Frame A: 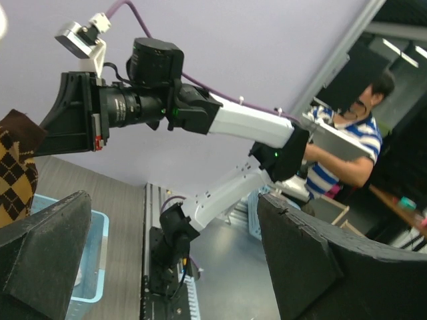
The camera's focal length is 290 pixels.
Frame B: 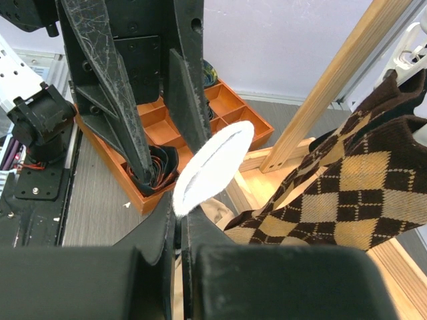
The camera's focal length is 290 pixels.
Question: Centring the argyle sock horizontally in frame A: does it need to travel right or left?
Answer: right

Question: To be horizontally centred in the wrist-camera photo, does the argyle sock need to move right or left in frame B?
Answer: left

